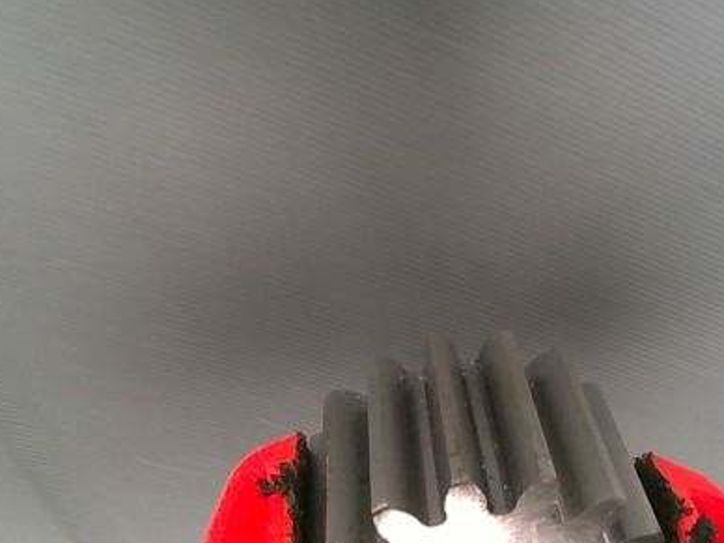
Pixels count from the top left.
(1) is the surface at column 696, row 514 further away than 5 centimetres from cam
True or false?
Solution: True
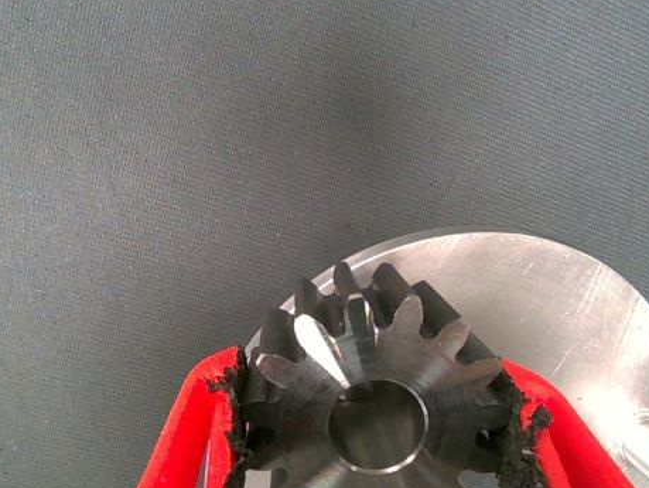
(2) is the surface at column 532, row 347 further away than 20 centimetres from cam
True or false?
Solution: False
